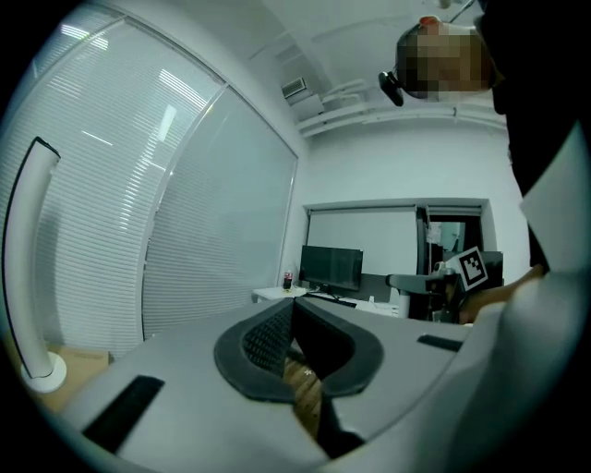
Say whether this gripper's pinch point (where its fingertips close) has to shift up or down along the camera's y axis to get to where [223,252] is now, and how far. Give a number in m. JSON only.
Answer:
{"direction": "down", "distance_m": 0.080}

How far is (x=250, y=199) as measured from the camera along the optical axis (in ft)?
3.609

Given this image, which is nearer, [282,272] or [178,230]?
[178,230]

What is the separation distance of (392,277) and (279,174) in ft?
4.607

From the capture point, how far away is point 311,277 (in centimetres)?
132.4

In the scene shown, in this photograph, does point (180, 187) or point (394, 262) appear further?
point (394, 262)

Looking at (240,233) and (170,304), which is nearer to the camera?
(170,304)

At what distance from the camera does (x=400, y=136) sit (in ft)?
4.080

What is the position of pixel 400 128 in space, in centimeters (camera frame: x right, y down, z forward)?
(136.0, -133.4, 125.1)

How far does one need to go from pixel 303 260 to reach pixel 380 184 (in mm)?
1153

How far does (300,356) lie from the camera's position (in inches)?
47.29

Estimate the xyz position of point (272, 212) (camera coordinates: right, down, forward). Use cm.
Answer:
(-19.8, -20.3, 133.4)

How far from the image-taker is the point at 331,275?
1.217m

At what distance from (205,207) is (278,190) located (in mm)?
771

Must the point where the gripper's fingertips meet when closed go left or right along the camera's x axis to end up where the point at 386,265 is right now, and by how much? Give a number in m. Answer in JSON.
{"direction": "right", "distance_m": 0.929}

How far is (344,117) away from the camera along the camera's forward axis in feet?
4.762

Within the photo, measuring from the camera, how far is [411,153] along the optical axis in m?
1.148

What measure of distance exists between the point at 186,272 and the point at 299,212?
4.373ft

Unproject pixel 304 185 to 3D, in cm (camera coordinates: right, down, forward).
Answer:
(14.7, -64.4, 178.2)

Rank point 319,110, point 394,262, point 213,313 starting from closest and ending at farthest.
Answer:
point 213,313 < point 394,262 < point 319,110

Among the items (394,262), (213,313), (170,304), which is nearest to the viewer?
(170,304)

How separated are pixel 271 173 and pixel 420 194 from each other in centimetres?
148.6

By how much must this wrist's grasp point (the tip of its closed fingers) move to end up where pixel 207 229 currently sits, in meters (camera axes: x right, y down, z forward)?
(-0.558, -0.080, 0.701)

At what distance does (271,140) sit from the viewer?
1.260 meters

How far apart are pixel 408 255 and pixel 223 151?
1.844m

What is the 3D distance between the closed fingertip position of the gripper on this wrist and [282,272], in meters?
1.390

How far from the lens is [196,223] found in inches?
29.42
